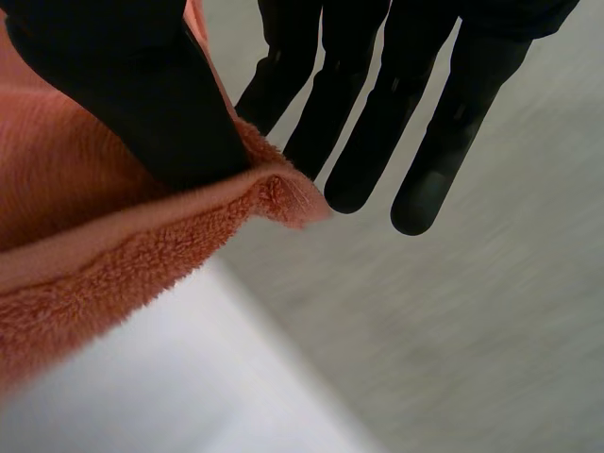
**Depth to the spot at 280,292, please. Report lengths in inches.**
About 24.3 inches from the camera.

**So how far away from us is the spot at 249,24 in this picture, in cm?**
The depth is 64.6 centimetres.

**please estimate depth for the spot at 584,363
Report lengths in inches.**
About 19.8 inches.

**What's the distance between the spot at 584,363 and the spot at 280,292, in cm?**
About 44.2 centimetres, straight-line.

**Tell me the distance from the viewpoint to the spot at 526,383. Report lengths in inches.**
Roughly 20.5 inches from the viewpoint.

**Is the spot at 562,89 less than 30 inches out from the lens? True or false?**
true

